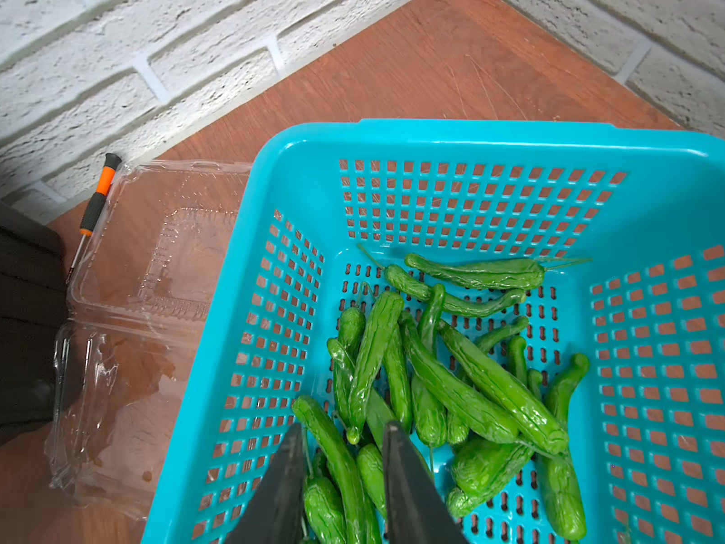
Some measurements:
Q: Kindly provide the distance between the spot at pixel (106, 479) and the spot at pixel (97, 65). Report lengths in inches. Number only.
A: 13.8
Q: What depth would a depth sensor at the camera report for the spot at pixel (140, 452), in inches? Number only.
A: 9.3
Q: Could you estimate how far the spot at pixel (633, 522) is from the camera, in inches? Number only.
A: 6.6
